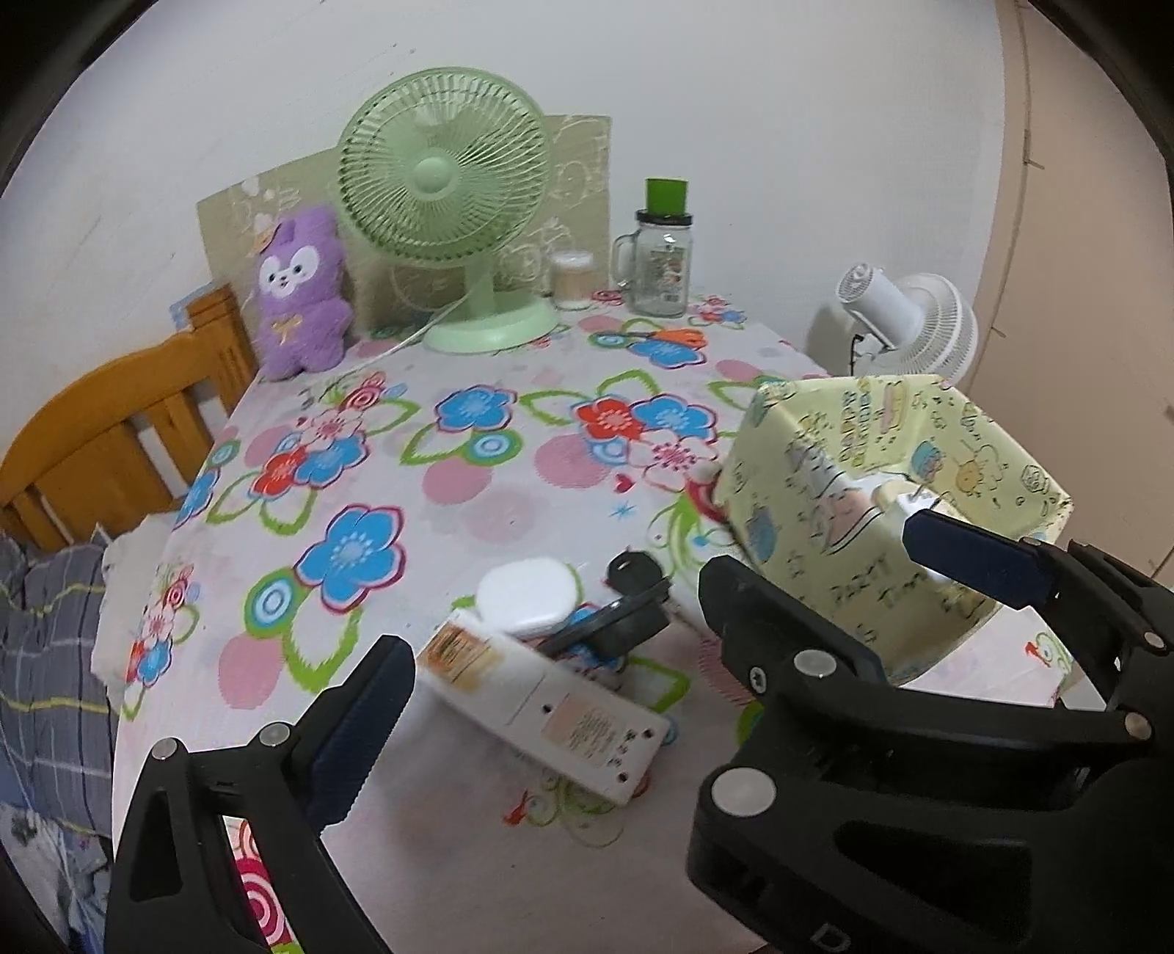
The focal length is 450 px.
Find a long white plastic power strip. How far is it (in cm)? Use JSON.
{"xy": [544, 712], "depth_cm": 18.2}
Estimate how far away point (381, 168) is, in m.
0.28
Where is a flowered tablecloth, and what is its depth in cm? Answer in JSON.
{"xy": [456, 470], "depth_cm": 32.7}
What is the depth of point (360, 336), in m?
0.54
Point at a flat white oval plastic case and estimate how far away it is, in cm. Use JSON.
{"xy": [529, 595], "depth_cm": 22.9}
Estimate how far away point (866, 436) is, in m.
0.27
